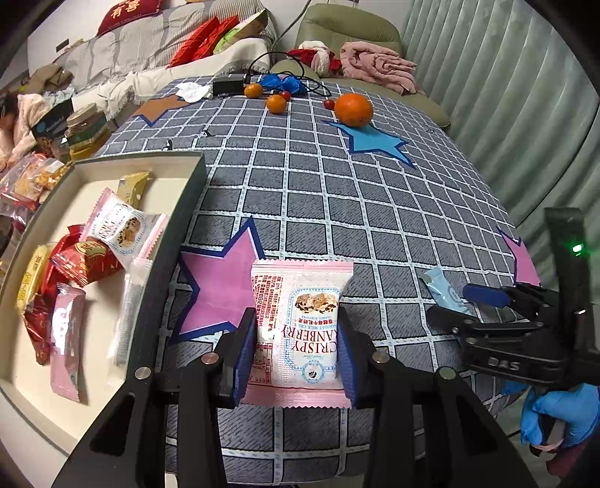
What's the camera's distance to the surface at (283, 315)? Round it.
0.11 m
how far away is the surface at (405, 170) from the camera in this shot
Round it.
0.30 m
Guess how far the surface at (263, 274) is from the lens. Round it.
0.12 m
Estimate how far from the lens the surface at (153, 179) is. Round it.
0.22 m
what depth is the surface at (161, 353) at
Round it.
0.13 m
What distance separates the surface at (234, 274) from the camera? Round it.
0.18 m
